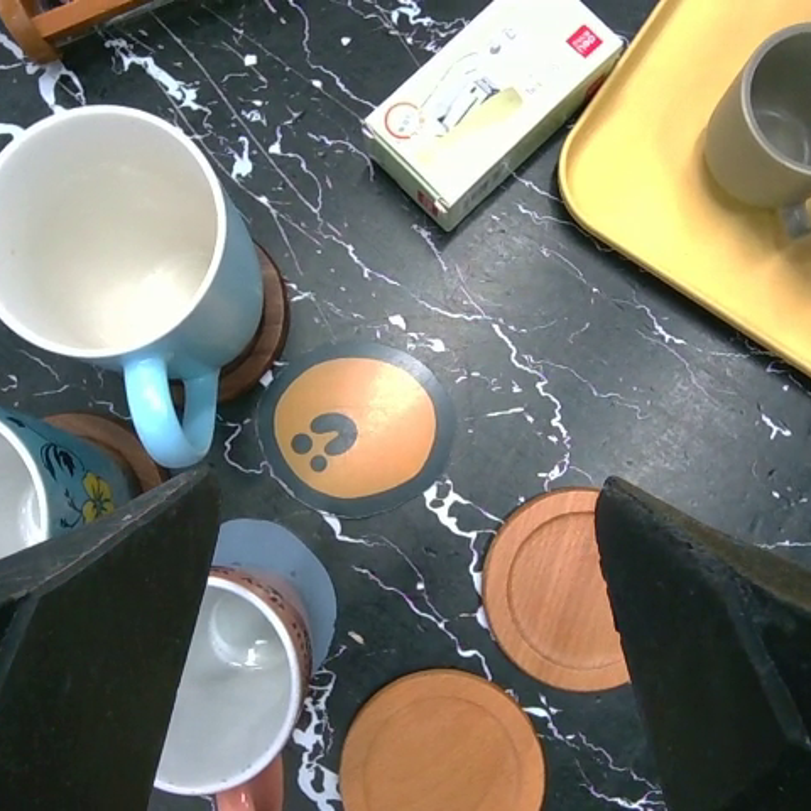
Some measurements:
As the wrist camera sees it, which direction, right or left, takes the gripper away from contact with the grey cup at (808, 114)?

left

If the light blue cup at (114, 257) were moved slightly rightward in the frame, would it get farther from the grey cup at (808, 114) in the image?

no

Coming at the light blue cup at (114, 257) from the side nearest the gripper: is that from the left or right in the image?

right

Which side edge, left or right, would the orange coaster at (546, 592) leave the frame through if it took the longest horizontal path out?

left

